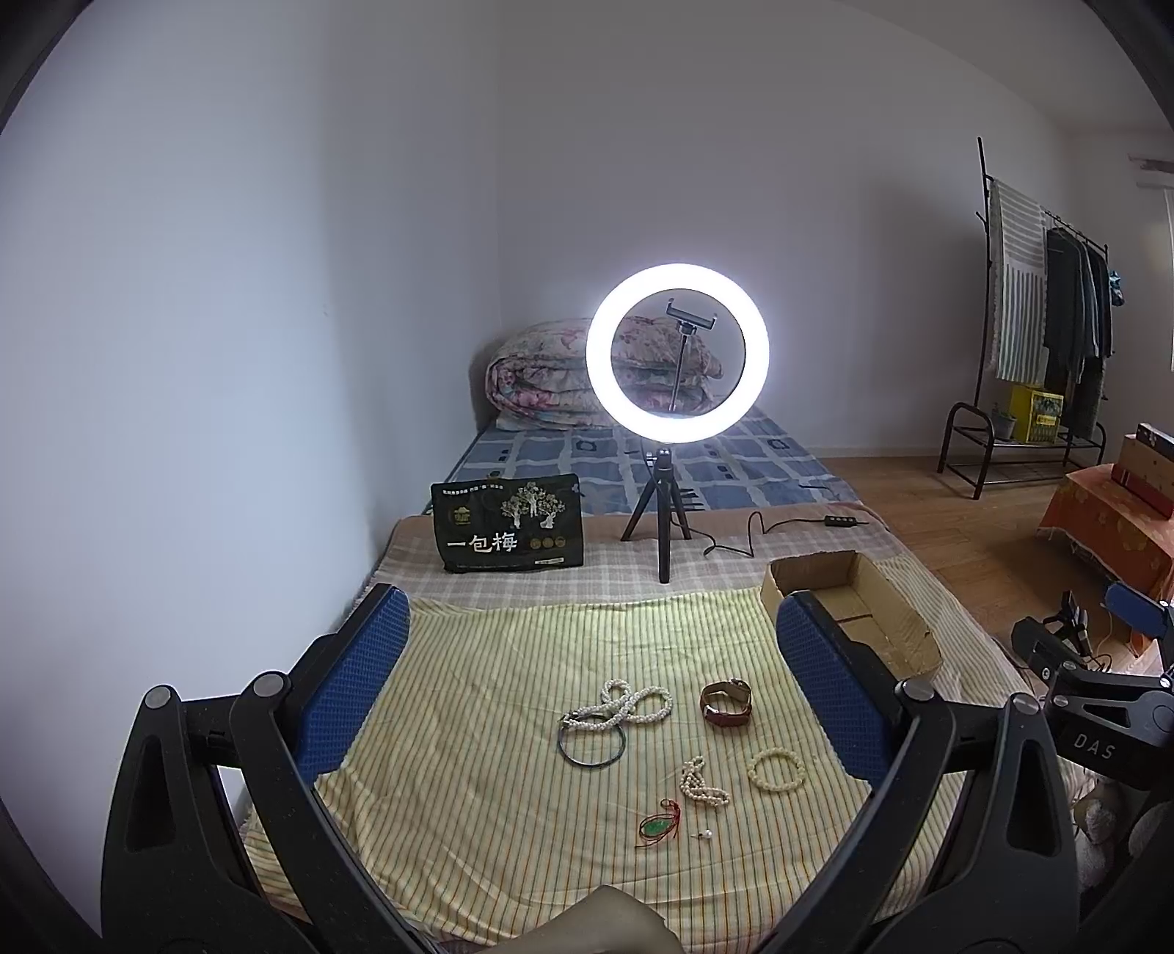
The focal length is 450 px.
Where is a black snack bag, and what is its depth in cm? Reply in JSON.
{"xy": [506, 525], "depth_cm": 69.8}
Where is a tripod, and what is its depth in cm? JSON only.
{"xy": [664, 499], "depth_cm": 69.8}
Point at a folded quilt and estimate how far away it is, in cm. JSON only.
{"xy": [543, 381], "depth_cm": 137.7}
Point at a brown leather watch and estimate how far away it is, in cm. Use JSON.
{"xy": [726, 704], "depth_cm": 44.7}
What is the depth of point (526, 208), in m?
1.636
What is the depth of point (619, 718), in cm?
43.2
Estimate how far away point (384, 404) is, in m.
0.776
